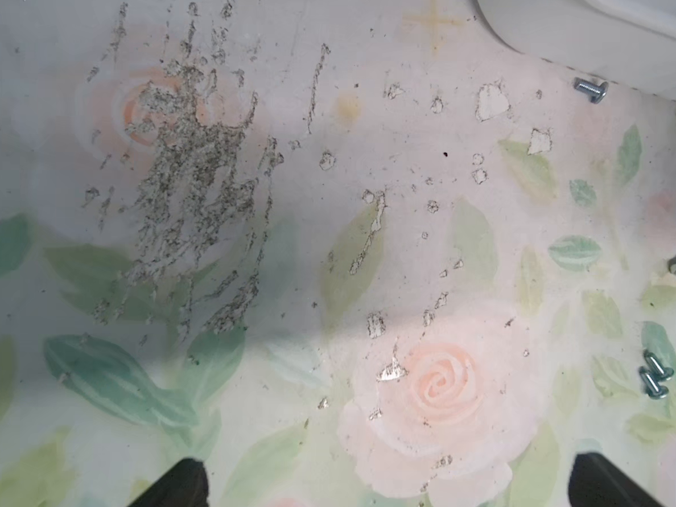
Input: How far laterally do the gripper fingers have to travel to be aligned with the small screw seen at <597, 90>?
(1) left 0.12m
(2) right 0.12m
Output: 2
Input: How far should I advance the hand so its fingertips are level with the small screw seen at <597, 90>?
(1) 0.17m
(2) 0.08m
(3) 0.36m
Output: 1
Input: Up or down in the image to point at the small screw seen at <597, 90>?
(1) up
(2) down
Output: 1
